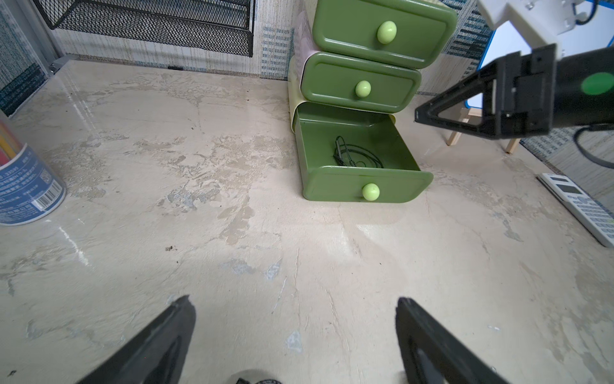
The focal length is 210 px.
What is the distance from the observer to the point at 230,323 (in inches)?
8.41

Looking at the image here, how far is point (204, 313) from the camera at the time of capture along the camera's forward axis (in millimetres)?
215

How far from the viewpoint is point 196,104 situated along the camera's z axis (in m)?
0.423

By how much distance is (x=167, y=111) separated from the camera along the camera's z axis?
393 mm

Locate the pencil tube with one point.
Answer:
[29, 186]

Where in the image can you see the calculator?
[584,209]

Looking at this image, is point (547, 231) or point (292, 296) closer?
point (292, 296)

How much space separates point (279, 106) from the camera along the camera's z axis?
47.5cm

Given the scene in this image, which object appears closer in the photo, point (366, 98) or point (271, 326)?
point (271, 326)

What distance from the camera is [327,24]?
0.271m

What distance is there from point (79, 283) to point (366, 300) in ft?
0.985

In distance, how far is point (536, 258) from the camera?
1.138ft

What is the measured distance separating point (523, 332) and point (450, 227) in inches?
5.48

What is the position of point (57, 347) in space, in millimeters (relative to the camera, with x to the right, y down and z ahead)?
(-201, 127, 180)

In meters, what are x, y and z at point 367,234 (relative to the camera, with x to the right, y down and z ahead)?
(0.103, 0.065, 0.313)

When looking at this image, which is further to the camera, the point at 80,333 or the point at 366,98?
the point at 366,98

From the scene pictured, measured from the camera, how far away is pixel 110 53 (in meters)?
0.470

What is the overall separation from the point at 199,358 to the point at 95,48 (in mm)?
607

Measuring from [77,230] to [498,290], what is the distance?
0.535m
